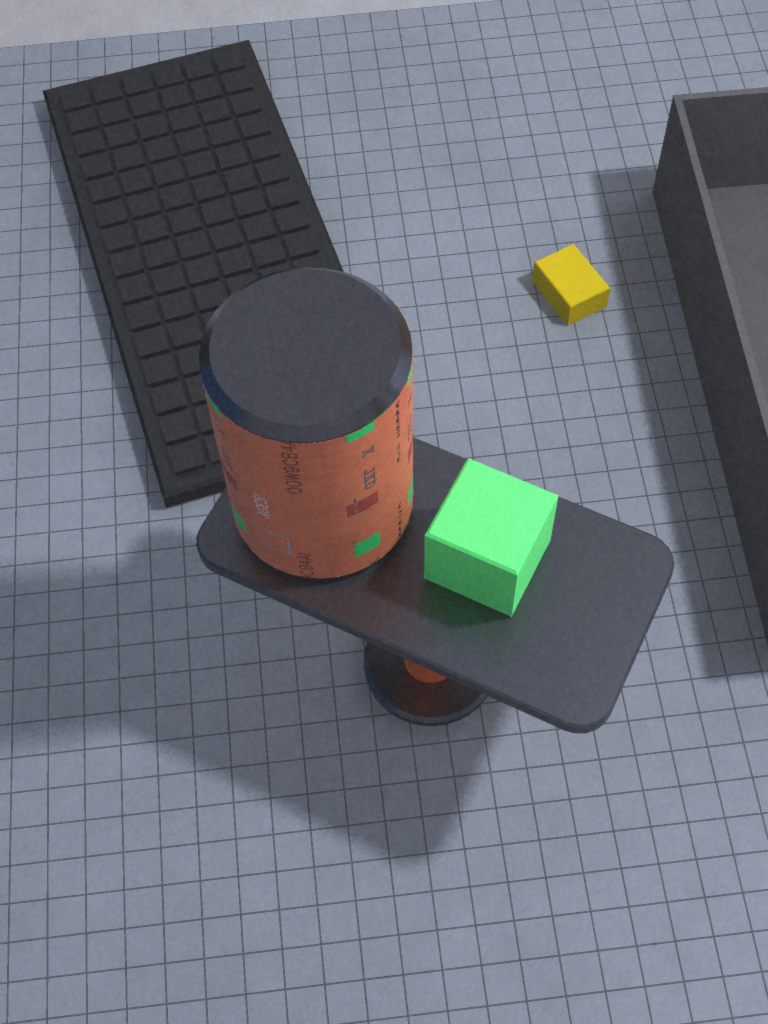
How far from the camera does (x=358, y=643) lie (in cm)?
67.1

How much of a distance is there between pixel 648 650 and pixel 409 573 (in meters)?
0.17

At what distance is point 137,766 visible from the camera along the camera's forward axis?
2.108 feet

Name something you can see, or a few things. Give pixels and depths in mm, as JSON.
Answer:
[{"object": "block", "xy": [570, 284], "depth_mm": 754}, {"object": "keyboard", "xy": [183, 226], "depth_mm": 779}]

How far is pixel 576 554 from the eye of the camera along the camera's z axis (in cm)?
55.9

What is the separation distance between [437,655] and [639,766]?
0.496ft

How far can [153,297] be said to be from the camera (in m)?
0.76

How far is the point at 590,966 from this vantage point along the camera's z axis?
23.42 inches

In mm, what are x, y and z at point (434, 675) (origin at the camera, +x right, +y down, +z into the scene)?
(23, 76, 644)

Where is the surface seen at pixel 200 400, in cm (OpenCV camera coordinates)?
(-9.5, -5.8, 72.1)

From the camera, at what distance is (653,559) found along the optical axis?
0.56 m

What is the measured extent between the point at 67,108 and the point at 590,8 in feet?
1.10

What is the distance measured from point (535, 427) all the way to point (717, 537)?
0.360ft

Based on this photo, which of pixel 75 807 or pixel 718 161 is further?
pixel 718 161

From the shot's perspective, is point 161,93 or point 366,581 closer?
point 366,581

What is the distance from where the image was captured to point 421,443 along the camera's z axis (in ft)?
1.92

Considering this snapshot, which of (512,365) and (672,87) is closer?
(512,365)

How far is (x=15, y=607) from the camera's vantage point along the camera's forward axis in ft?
2.24
